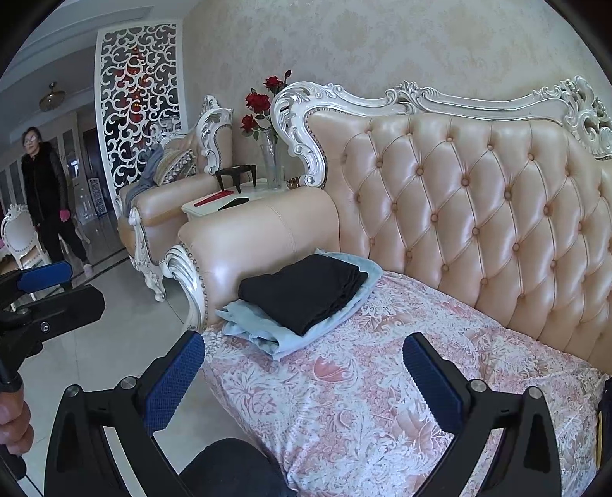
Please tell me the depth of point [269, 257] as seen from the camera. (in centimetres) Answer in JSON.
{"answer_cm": 62.9}

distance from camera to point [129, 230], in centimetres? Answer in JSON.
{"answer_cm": 134.6}

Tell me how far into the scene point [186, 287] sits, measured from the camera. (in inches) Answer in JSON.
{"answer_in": 21.0}

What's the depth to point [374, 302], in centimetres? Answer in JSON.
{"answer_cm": 56.8}

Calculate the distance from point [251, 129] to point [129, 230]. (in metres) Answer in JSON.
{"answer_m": 1.096}

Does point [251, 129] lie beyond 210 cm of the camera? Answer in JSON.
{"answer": false}

